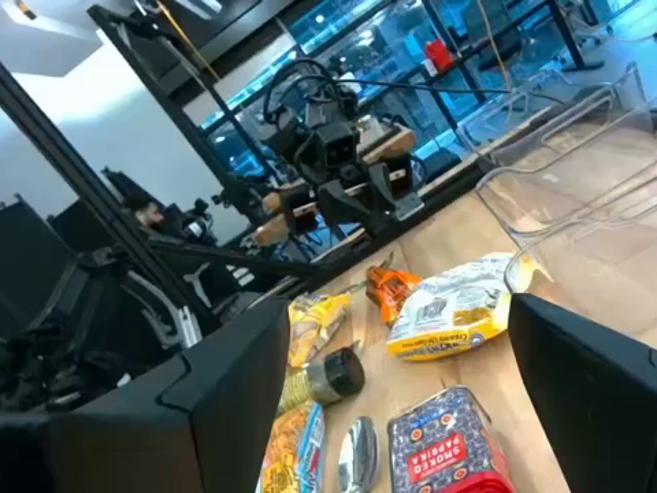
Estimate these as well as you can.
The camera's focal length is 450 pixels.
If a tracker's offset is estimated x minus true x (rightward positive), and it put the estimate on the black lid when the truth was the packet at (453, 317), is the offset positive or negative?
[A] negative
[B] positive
A

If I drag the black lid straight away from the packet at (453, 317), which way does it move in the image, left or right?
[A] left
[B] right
A

